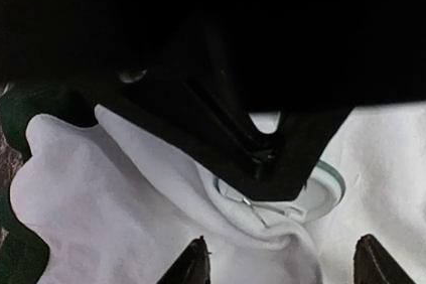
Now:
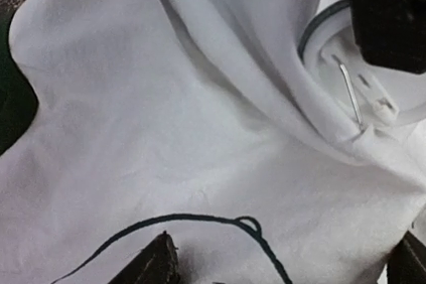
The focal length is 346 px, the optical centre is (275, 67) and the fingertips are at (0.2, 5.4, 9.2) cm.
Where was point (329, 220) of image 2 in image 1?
out of view
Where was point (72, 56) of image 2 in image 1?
[60, 215]
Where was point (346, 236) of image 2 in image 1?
out of view
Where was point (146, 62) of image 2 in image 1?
[113, 214]
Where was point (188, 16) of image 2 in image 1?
[138, 163]
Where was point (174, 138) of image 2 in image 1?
[151, 260]
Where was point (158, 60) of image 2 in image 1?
[119, 209]
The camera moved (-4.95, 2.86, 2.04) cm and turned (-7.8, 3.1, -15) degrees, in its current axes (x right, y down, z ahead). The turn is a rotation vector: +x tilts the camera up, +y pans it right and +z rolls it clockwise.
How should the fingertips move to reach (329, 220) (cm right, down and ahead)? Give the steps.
Match in image 1: out of view, so can't triangulate
Depth: about 8.9 cm
Right of the camera: about 1.5 cm
Down from the camera: about 4.2 cm
Offset = (right, down, depth) - fingertips = (1.5, 4.2, 8.9) - (0.2, 5.4, 9.2) = (1.3, -1.2, -0.3) cm
Between the fingers? maybe
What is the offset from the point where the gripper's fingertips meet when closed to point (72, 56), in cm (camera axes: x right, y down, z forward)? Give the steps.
Match in image 1: (60, 215)
Lens distortion: too large to triangulate
Depth: about 11.8 cm
Right of the camera: about -7.9 cm
Down from the camera: about -0.4 cm
Offset = (right, down, depth) - fingertips = (-7.9, -0.4, 11.8) - (0.2, 5.4, 9.2) = (-8.1, -5.8, 2.6) cm
Between the fingers? no
